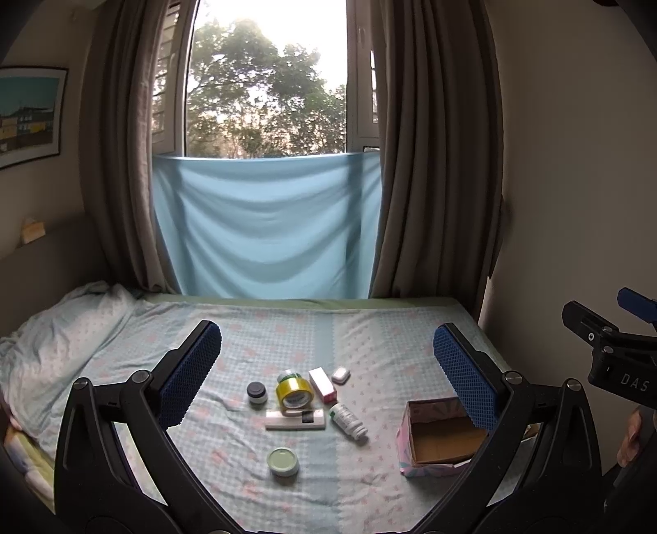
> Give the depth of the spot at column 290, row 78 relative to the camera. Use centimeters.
103.1 centimeters
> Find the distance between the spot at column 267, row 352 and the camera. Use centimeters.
79.3 centimeters
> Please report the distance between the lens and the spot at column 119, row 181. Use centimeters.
85.9 centimeters
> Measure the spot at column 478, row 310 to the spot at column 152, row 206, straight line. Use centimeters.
170.1 centimeters
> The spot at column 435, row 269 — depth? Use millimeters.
1103 millimeters
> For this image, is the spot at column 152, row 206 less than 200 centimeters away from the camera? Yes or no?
Yes
